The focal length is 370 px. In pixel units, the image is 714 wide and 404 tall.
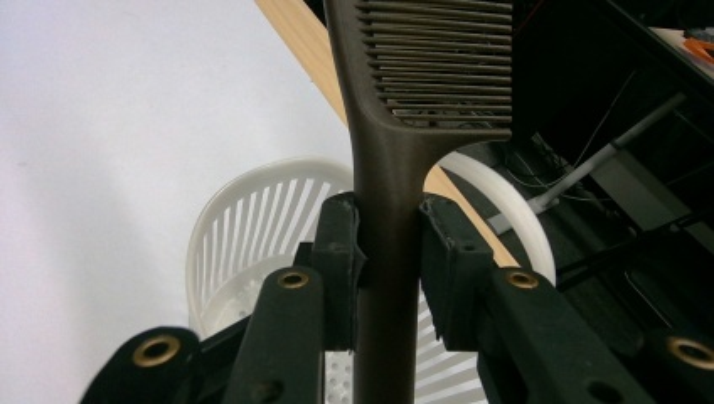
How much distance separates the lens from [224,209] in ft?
0.482

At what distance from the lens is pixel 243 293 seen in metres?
0.207

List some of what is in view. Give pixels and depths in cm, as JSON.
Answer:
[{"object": "dark brown comb", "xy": [396, 169], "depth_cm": 8.0}]

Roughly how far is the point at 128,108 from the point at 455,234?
0.270m

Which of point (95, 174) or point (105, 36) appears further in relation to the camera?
point (105, 36)

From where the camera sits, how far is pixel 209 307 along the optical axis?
0.641 ft

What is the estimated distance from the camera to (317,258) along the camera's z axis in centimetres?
7.3

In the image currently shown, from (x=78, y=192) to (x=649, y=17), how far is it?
1452 millimetres

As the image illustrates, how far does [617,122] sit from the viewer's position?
1355mm

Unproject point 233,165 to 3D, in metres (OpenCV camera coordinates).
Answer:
(-0.089, -0.026, 0.266)

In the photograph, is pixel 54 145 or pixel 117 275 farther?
pixel 54 145

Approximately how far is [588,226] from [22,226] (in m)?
1.843

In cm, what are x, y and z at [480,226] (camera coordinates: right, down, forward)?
(12.2, 2.5, 36.0)

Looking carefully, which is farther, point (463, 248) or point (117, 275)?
point (117, 275)

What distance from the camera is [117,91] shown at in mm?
265

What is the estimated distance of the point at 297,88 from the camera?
34.7cm

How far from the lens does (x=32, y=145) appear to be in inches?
8.57

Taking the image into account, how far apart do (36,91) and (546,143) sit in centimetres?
188.4
